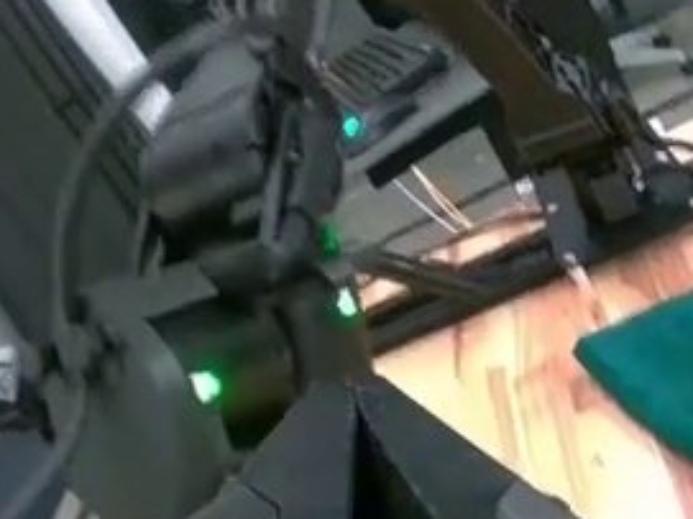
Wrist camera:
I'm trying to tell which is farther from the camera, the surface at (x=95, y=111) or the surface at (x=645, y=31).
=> the surface at (x=645, y=31)
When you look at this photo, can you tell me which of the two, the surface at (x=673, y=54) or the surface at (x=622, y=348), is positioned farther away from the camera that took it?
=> the surface at (x=673, y=54)
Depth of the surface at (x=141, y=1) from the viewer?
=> about 3.66 metres
